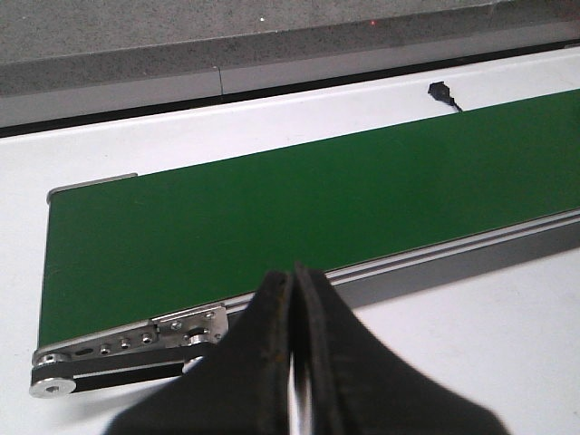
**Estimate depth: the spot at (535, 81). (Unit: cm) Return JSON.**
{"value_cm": 63.7}

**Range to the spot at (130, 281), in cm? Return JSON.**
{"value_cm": 33.8}

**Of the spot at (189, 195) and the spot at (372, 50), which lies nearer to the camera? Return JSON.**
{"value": "spot at (189, 195)"}

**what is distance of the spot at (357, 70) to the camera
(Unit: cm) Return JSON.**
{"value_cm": 62.8}

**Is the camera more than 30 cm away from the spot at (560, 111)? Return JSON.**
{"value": true}

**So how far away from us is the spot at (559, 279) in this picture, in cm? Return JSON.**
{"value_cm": 41.6}

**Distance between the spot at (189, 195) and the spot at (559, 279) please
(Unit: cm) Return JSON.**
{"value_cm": 34.9}

